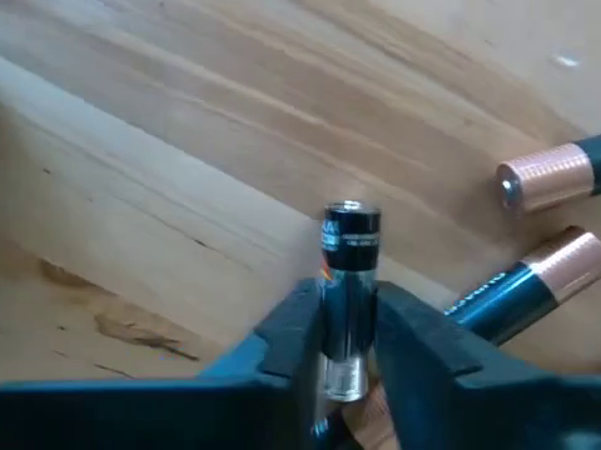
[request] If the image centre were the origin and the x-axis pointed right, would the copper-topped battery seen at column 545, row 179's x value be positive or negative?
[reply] positive
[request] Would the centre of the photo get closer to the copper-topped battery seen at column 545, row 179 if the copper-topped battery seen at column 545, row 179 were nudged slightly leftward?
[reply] yes
